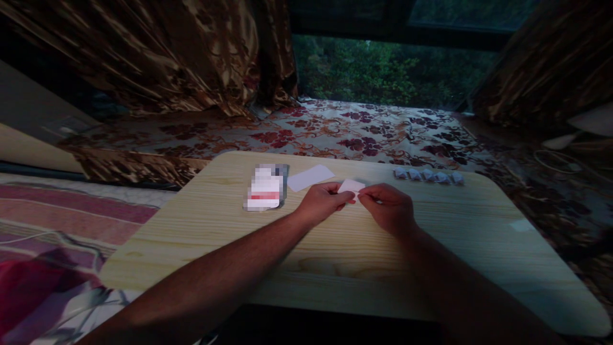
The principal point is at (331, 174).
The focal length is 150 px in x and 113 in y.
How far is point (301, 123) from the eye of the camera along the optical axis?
0.942 meters

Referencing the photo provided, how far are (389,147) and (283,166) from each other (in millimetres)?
640

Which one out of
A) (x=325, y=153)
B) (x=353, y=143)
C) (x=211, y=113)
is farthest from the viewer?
(x=211, y=113)

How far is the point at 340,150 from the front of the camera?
768 millimetres

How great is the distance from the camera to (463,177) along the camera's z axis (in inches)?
16.94

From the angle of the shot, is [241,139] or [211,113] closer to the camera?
[241,139]

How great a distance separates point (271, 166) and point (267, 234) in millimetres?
216

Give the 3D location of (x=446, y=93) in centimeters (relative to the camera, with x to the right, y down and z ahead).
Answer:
(409.8, -382.0, 540.9)

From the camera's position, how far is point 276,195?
1.069 ft

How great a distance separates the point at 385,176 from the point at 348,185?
0.167 meters

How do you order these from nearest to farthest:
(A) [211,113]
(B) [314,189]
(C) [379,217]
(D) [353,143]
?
(C) [379,217] < (B) [314,189] < (D) [353,143] < (A) [211,113]

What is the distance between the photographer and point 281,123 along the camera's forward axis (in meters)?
0.914

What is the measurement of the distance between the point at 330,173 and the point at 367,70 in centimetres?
386.2

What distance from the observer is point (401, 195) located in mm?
250

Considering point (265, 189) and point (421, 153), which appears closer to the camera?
point (265, 189)

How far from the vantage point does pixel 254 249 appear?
8.28 inches

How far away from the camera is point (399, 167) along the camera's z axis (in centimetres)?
43.3

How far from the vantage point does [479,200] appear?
0.382 metres

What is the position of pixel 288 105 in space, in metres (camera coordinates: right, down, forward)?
(-0.300, -0.633, 1.053)

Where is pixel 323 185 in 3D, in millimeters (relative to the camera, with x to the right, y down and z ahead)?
(-15, 30, 290)

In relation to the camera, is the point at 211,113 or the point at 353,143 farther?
the point at 211,113

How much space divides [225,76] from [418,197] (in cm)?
121.8

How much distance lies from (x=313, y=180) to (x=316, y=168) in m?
0.048
